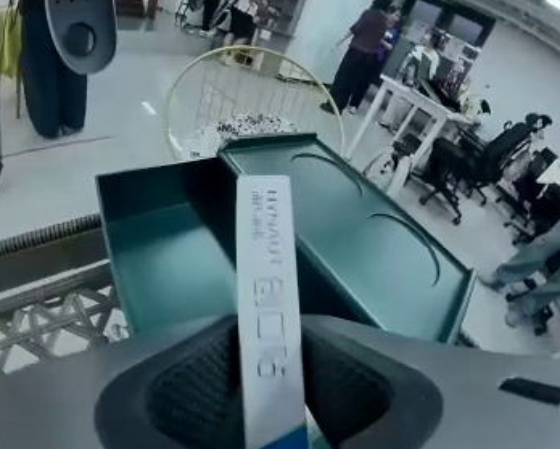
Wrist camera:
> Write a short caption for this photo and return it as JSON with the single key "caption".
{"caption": "A gripper holds a slim printed package above an open green box in a busy room"}
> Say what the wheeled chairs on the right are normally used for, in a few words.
Sitting at a desk
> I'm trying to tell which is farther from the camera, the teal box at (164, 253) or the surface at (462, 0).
surface at (462, 0)
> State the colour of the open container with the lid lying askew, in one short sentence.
The open container is dark teal green.
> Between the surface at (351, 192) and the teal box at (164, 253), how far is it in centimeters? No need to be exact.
19
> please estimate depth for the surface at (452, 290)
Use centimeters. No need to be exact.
19
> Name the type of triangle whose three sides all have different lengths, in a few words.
A scalene triangle
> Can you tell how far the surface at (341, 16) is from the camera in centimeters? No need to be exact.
293
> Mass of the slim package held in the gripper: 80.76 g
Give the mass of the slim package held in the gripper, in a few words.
80.76 g
